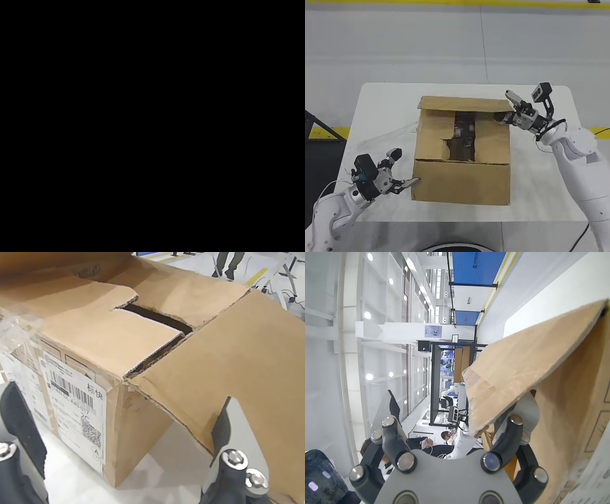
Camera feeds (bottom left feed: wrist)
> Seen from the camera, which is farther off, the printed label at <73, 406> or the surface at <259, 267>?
That's the surface at <259, 267>.
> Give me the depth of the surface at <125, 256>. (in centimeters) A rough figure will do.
It's about 39 centimeters away.
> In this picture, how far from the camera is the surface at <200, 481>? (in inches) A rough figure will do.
Roughly 10 inches.
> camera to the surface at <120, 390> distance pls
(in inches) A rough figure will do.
Roughly 6 inches from the viewpoint.
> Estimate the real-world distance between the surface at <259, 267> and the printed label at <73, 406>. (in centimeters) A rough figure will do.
approx 528 centimeters
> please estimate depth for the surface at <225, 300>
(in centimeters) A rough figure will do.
I'd estimate 32 centimeters.
